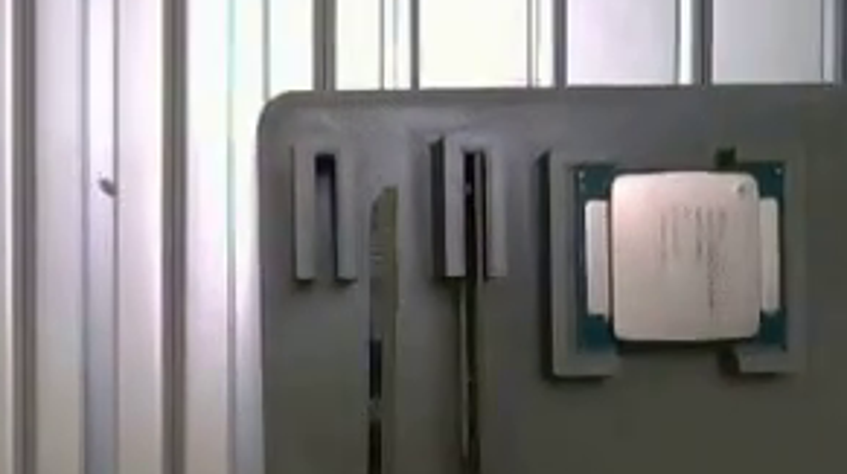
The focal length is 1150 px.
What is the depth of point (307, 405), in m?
0.298
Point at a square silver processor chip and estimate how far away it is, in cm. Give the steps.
Location: (685, 228)
Edge pixels: (686, 173), (686, 341)
Size in the image = 341 - 173 = 168 px
True size ~ 4.2 cm
Distance from the camera = focal length * true size / size in the image = 1150 * 4.2 / 168 = 28.8 cm
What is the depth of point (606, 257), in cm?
28.6
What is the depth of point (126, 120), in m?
0.309
